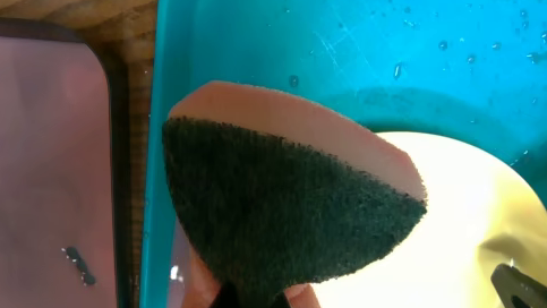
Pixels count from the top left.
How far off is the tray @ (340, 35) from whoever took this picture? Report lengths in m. That's 0.18 meters.
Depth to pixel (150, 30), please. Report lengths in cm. Maybe 18 centimeters.
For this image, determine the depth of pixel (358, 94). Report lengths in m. The depth is 0.19 meters.
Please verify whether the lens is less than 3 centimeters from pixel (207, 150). No.
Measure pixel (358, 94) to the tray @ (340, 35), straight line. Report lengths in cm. It's about 3 centimeters.
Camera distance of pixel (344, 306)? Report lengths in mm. Estimated at 222 millimeters.
